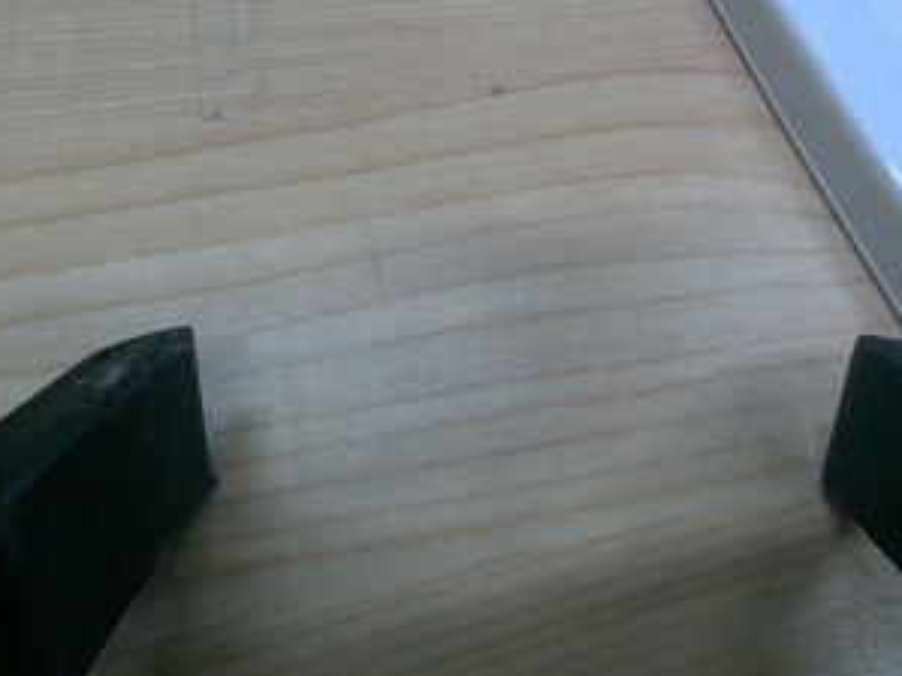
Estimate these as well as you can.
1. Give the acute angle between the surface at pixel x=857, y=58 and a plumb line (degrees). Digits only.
85
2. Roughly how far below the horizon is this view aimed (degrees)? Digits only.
65
